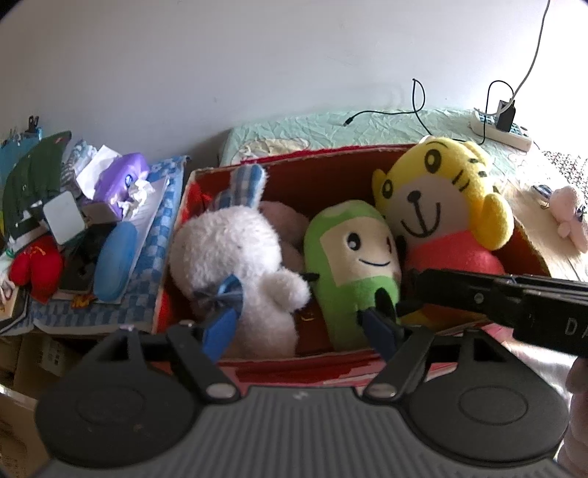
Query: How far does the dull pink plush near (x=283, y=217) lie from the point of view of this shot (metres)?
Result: 0.250
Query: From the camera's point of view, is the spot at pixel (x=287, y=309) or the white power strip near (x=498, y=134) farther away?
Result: white power strip near (x=498, y=134)
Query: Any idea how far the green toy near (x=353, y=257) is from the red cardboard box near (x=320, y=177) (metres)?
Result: 0.114
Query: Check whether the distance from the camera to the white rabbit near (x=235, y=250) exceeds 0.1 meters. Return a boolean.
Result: true
